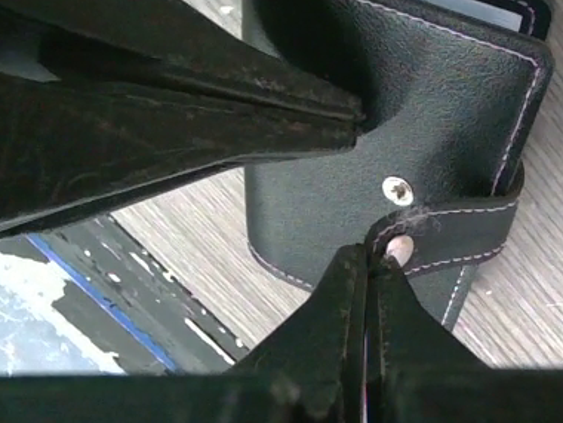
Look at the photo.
What's the camera depth reading for the surface at x=442, y=153? Reply in plain English.
=> The surface at x=442, y=153 is at a depth of 0.148 m.
Find the distance between the surface at x=502, y=43 and the camera. Reply in plain English.
=> The distance from the camera to the surface at x=502, y=43 comes out to 0.125 m.
Which has more distance from the camera: the surface at x=277, y=250 or the surface at x=197, y=342? Reply in plain English.
=> In terms of distance to the camera, between the surface at x=197, y=342 and the surface at x=277, y=250 the larger belongs to the surface at x=197, y=342.
Could you tell me how far apart the surface at x=20, y=94 and the surface at x=188, y=263 really are? Reply in plain English.
=> Straight-line distance, the surface at x=20, y=94 to the surface at x=188, y=263: 0.196 m.
Check: the surface at x=20, y=94 nearer than 0.1 m to camera? Reply YES or NO.
=> YES
Could you estimate how far the surface at x=188, y=263 is from the camera? Reply in plain English.
=> From the viewpoint of this photo, the surface at x=188, y=263 is 0.278 m away.
How far does the camera sit from the surface at x=6, y=23? Reply in plain English.
=> The surface at x=6, y=23 is at a depth of 0.088 m.
